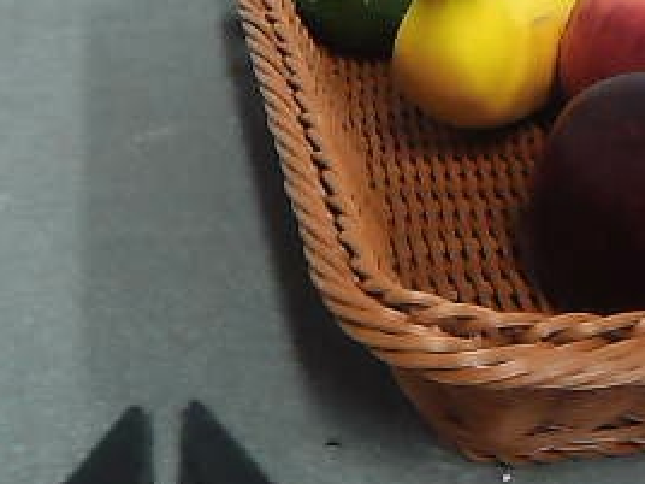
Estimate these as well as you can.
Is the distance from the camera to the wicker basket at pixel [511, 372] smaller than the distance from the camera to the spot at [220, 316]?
Yes
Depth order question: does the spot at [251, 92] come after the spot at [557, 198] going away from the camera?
Yes
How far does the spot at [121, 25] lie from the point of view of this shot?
47.9 cm
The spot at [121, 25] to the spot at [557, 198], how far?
25.0 cm
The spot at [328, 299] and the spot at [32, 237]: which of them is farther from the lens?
The spot at [32, 237]
